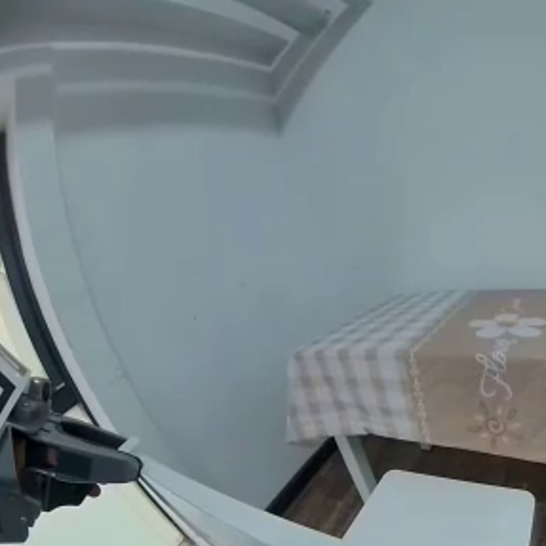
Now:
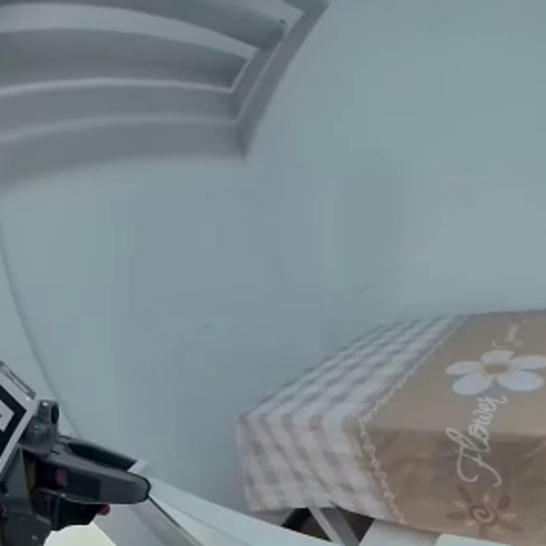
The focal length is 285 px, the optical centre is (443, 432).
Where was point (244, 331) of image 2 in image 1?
[274, 293]
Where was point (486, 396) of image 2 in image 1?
[501, 339]
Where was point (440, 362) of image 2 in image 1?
[464, 318]
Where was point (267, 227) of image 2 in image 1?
[297, 200]
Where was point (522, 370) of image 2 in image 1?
[526, 325]
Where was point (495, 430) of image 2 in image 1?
[510, 356]
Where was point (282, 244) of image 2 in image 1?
[311, 217]
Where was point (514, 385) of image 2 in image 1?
[521, 333]
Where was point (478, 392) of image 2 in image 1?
[495, 336]
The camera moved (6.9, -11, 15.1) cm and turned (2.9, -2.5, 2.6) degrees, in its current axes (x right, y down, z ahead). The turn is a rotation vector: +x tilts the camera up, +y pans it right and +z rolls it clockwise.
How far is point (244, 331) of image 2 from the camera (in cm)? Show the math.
In image 1: (274, 293)
Lens distortion: too large to triangulate
Depth ≈ 90.0 cm
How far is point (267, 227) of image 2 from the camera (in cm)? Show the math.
In image 1: (297, 200)
Lens distortion: too large to triangulate
Depth ≈ 89.8 cm
